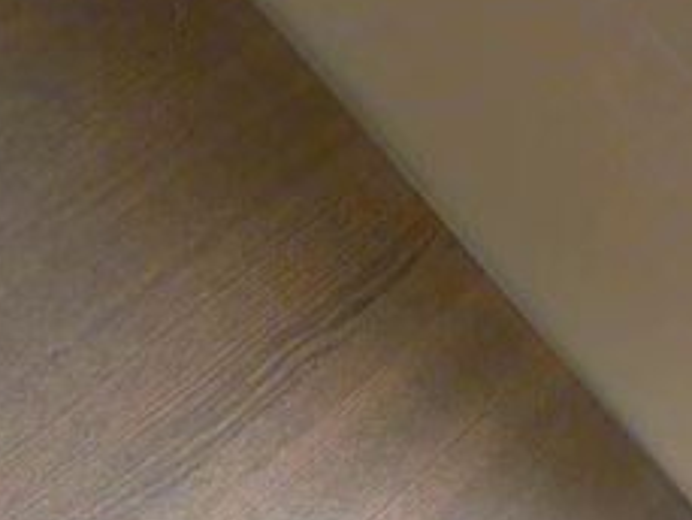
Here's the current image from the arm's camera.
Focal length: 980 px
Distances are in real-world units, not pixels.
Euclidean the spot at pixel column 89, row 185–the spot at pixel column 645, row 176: 27.4 cm.
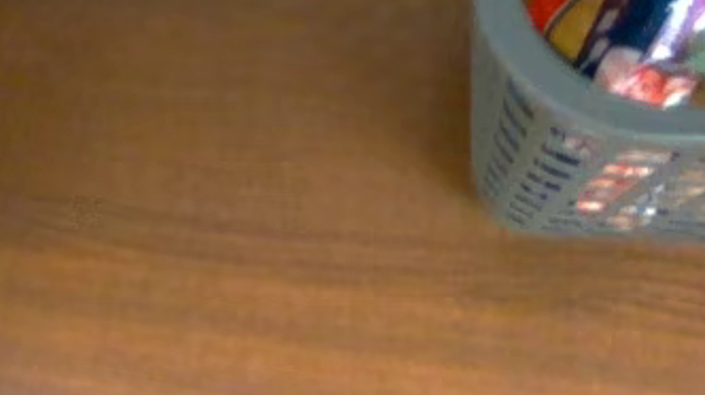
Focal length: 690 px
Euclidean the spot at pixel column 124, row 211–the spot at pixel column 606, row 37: 37.8 cm.
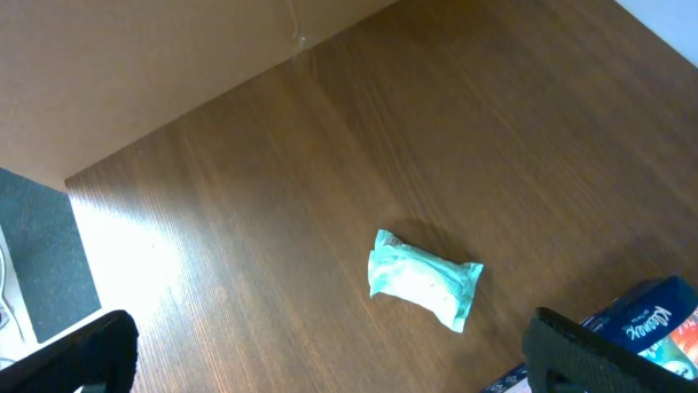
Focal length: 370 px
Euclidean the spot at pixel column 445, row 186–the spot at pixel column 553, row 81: 21.2 cm.
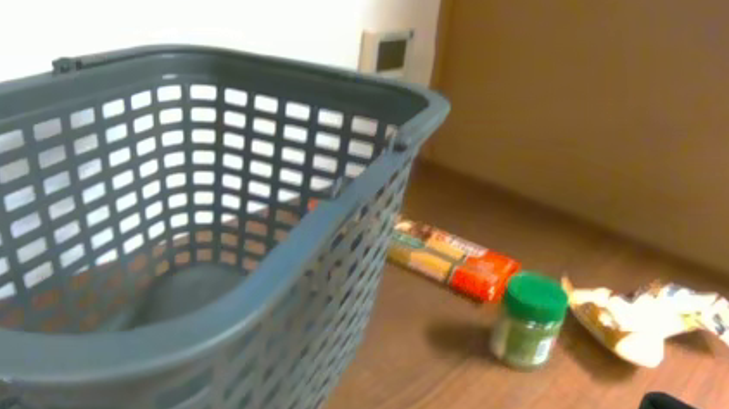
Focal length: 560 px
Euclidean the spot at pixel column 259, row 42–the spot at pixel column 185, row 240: 29.0 cm.
